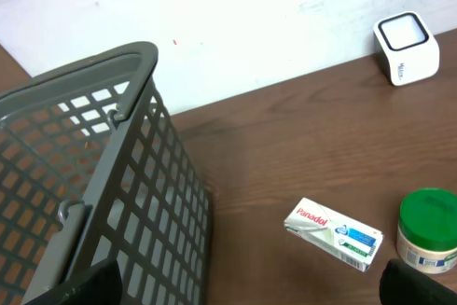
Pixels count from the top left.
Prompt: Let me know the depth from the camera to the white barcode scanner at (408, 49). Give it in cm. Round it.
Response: Roughly 54 centimeters.

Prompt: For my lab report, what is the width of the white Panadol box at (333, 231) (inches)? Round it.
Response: Roughly 2 inches.

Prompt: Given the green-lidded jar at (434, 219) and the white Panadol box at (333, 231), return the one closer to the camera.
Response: The green-lidded jar.

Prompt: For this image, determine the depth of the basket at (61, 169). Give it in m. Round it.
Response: Roughly 0.46 meters.

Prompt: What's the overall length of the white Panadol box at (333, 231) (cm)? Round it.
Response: Roughly 12 centimeters.

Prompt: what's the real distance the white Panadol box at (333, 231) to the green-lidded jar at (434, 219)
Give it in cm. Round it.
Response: Roughly 12 centimeters.

